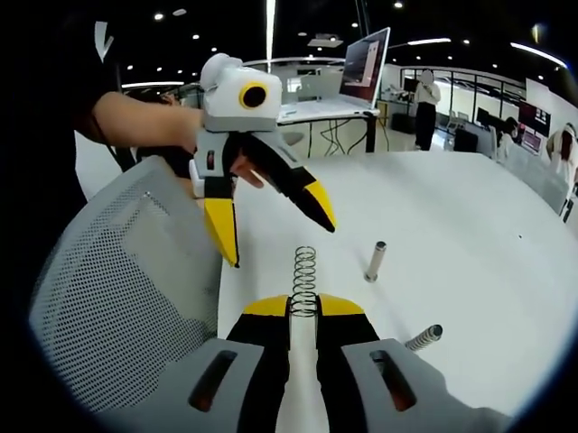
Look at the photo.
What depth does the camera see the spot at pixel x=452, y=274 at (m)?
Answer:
about 0.190 m
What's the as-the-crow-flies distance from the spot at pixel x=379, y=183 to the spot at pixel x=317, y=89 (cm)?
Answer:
about 503.7 cm
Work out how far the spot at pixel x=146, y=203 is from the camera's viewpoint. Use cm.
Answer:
about 17.8 cm
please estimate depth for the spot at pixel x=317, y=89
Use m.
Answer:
about 4.297 m
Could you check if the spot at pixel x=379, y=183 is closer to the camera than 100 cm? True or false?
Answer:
true
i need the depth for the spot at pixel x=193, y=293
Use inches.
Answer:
about 7.5 in
